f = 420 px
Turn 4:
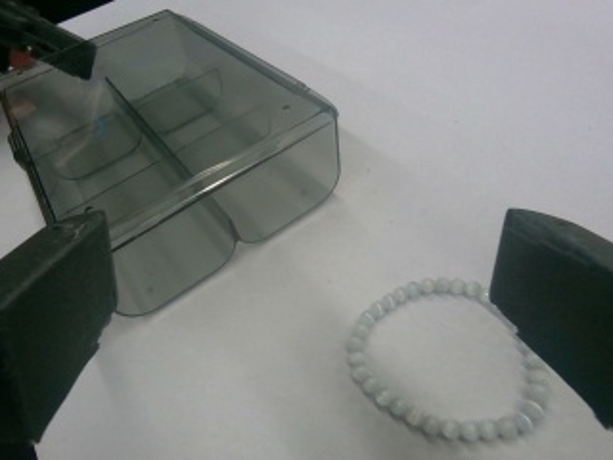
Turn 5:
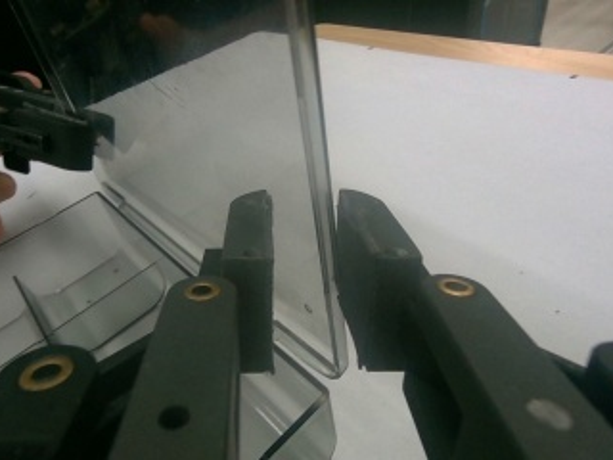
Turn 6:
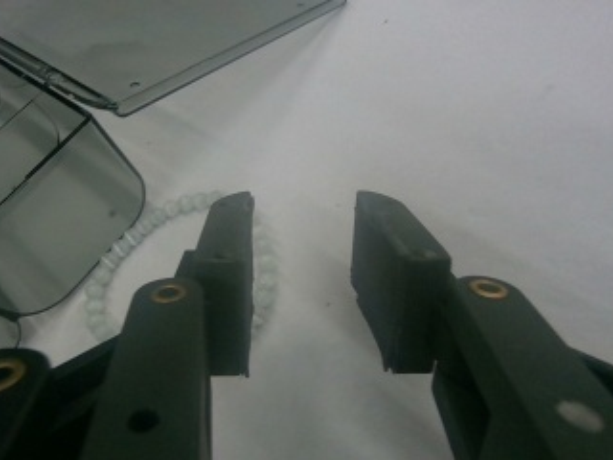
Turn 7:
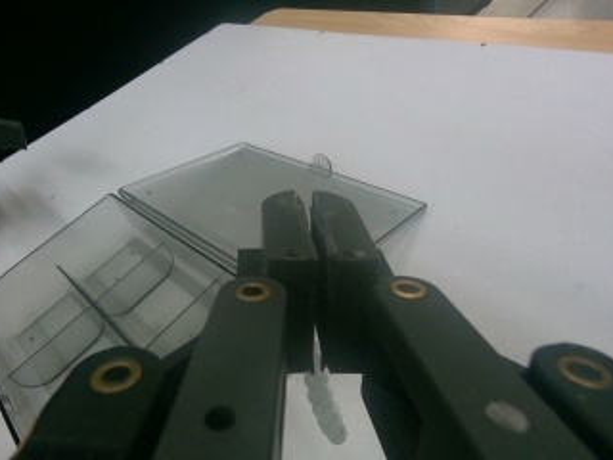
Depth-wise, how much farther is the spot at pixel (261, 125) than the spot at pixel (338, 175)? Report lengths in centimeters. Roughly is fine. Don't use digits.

eight centimetres

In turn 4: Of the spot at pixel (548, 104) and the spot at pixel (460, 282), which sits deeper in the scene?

the spot at pixel (548, 104)

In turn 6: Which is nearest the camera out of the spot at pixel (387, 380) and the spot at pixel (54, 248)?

the spot at pixel (387, 380)

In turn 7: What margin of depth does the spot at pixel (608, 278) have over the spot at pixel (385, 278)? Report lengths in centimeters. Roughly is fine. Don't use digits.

fourteen centimetres

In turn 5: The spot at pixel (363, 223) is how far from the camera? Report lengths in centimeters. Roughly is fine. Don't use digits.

nine centimetres

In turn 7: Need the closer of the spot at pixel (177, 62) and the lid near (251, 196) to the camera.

the lid near (251, 196)

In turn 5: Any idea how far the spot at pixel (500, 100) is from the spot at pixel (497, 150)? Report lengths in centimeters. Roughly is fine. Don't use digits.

seven centimetres

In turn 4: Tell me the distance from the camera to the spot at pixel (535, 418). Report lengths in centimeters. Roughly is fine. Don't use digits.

fourteen centimetres

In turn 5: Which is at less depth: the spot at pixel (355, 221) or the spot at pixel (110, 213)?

the spot at pixel (355, 221)

